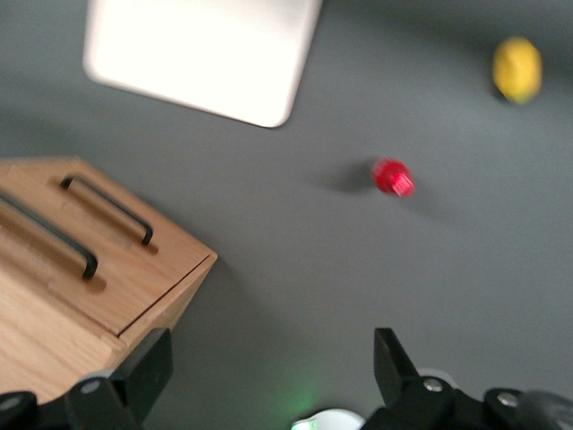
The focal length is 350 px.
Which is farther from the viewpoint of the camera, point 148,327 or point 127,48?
point 127,48

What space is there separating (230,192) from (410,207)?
0.338 meters

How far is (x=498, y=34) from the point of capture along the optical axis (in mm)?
560

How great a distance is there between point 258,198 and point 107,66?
36.8 centimetres

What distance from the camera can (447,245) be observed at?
64.2 centimetres

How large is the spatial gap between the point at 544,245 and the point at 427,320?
0.830 feet

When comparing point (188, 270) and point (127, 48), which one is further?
point (127, 48)

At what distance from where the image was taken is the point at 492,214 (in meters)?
0.622

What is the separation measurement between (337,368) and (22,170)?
67.4 cm

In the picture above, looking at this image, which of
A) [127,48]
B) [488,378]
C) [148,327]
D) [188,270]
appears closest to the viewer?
[148,327]

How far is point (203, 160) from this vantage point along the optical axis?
653 mm

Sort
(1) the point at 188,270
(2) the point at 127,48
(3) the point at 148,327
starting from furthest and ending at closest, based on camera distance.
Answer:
(2) the point at 127,48 > (1) the point at 188,270 > (3) the point at 148,327

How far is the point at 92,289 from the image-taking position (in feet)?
1.366

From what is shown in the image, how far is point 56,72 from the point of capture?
0.643m

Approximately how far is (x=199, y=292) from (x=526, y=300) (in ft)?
2.105

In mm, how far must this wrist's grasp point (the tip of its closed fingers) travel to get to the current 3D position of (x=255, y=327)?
595

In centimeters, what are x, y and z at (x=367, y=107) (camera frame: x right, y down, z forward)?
(13.5, -18.9, 60.5)

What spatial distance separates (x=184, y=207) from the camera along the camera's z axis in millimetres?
677

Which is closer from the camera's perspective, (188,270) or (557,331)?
(188,270)

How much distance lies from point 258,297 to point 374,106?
16.91 inches

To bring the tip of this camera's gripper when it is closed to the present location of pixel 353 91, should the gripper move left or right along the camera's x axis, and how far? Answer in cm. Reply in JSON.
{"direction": "right", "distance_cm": 11.9}

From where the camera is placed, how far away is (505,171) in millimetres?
604

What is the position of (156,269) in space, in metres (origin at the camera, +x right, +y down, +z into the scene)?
(-0.208, 0.083, 0.532)

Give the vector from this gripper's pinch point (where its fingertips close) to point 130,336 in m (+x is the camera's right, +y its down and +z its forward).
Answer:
(-0.175, 0.086, 0.239)

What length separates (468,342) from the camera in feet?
2.227

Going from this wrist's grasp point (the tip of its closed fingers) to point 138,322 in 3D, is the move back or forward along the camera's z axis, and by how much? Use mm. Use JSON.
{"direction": "forward", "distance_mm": 265}

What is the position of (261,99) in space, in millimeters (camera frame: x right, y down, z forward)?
(-52, -207, 619)
